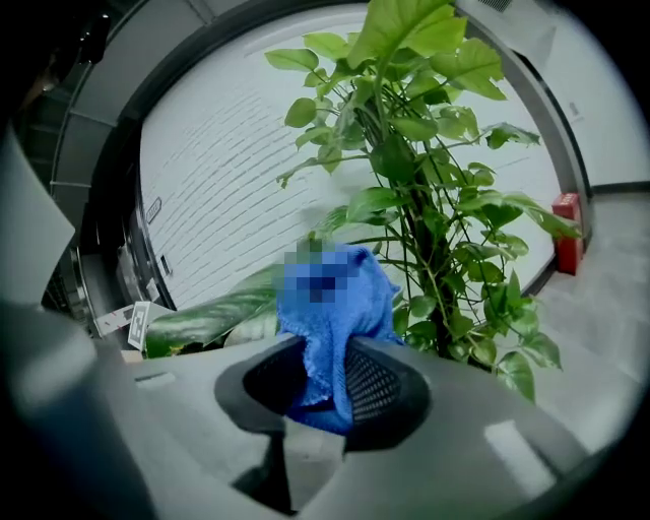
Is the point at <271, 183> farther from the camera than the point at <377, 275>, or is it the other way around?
the point at <271, 183>
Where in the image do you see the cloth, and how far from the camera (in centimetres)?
<361, 304>, 9.9 centimetres
